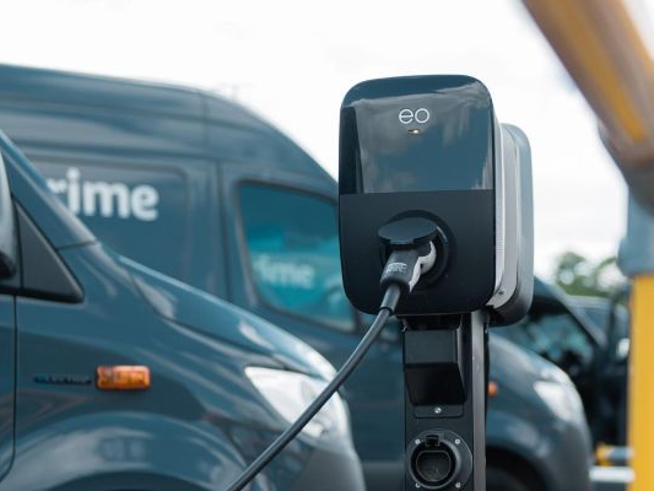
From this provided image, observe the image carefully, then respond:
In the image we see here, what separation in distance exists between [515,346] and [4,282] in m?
4.09

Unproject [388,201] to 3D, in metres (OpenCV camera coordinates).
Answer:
(0.09, -0.07, 2.30)

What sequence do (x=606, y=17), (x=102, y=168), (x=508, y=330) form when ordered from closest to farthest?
(x=606, y=17) → (x=102, y=168) → (x=508, y=330)

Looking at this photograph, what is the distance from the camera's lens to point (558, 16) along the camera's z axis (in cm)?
214

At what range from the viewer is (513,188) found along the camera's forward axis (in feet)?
7.75

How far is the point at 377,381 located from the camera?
678cm

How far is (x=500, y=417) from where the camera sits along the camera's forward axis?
6.97 meters

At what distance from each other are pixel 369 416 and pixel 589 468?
128 cm

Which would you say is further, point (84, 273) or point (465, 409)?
point (84, 273)

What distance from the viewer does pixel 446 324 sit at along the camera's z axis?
2344mm

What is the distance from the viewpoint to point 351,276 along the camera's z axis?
7.64 ft

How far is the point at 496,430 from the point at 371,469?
64cm

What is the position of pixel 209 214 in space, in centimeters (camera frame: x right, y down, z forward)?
(-51, -14, 649)

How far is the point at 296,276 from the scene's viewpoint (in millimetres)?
6730

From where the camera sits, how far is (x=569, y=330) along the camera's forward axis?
31.5 feet

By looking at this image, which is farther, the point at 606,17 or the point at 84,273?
the point at 84,273

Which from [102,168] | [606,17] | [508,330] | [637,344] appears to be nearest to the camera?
[606,17]

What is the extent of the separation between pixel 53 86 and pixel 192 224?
0.83 metres

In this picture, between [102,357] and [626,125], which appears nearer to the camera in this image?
[626,125]

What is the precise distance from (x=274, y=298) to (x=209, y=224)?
47 centimetres

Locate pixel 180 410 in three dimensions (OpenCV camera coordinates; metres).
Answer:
(-0.35, 0.39, 3.55)

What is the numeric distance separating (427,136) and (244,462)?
58.2 inches

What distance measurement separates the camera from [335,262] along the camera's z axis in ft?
22.3
